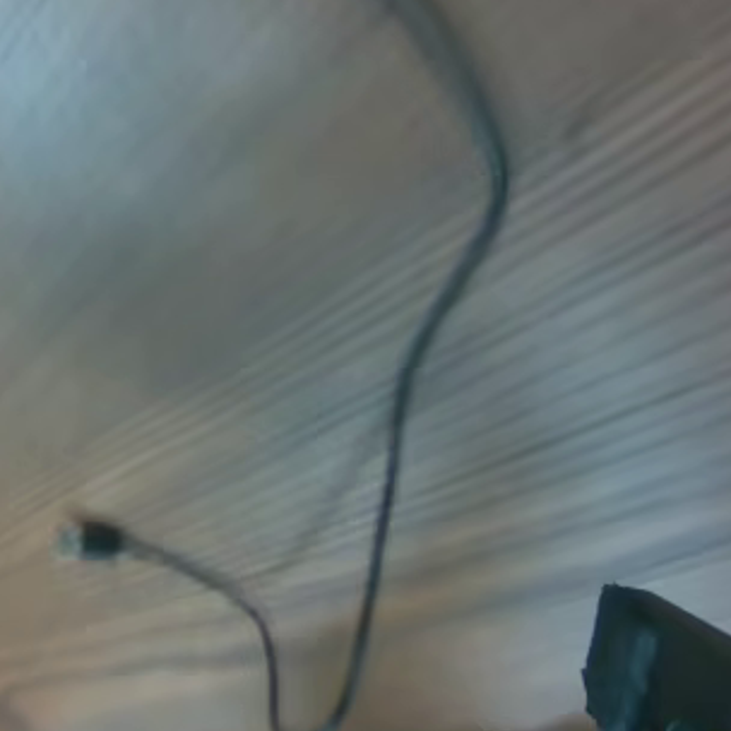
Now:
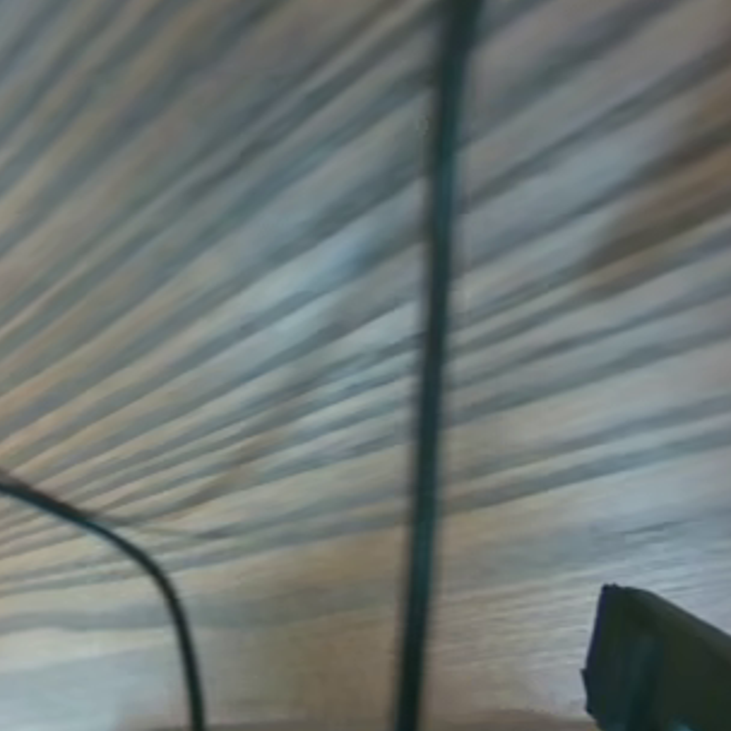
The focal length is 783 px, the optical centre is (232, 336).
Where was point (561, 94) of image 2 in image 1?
[439, 409]
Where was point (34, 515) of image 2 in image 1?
[180, 578]
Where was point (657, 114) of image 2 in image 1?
[473, 418]
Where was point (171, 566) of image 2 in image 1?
[263, 616]
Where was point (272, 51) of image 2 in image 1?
[336, 385]
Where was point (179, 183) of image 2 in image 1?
[294, 424]
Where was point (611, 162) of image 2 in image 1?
[461, 432]
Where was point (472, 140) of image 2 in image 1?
[410, 420]
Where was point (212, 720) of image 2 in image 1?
out of view
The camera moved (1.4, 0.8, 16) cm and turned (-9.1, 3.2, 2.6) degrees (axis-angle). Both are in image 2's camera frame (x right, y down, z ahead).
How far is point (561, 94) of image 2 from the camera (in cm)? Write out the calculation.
Same point in image 1: (439, 409)
Lens distortion: small
Corrected for the turn = (439, 409) rotated by (9.1, -3.2, -2.6) degrees = (393, 276)
Shift in y = 276 - 94 = 182 px
Pixels from centre = 276 - 336 = -60 px
Depth = (focal length · move down - pixels from centre · move ahead) / shift = (783 · 0.8 - (-60) · 16) / 182 = (626.4 - (-960)) / 182 = 1586.4 / 182 = 8.7 cm
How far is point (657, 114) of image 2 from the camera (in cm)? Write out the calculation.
Same point in image 1: (473, 418)
Lens distortion: small
Corrected for the turn = (473, 418) rotated by (9.1, -3.2, -2.6) degrees = (426, 283)
Shift in x = 426 - 657 = -231 px
Pixels from centre = 426 - 232 = 194 px
Depth = (focal length · move right - pixels from centre · move ahead) / shift = (783 · 1.4 - 194 · 16) / (-231) = (1096.2 - 3104) / (-231) = -2007.8 / (-231) = 8.7 cm
